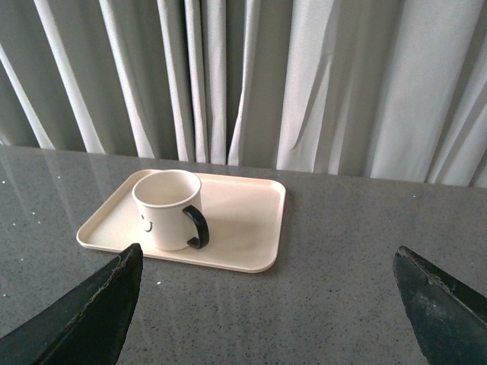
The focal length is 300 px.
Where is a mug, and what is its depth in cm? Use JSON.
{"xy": [166, 195], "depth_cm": 46.9}
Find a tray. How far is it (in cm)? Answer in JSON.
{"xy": [242, 207], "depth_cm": 52.8}
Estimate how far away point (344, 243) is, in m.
0.452
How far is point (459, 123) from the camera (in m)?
0.500
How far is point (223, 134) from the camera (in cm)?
61.8
